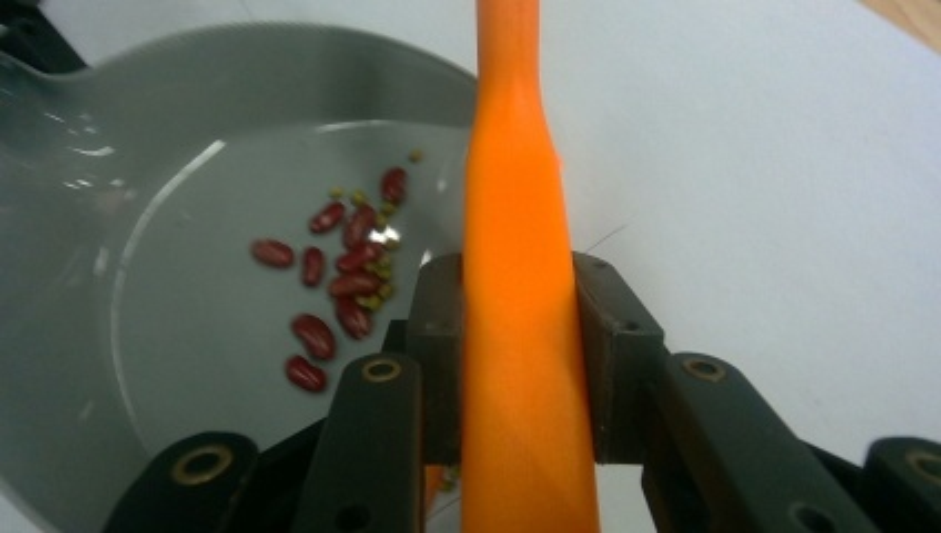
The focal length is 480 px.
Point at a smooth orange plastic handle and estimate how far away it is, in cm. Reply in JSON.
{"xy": [527, 460], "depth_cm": 7.4}
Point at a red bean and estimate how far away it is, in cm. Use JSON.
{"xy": [305, 374], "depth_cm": 15.0}
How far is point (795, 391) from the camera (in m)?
0.162
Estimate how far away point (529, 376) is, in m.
0.081
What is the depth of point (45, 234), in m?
0.166
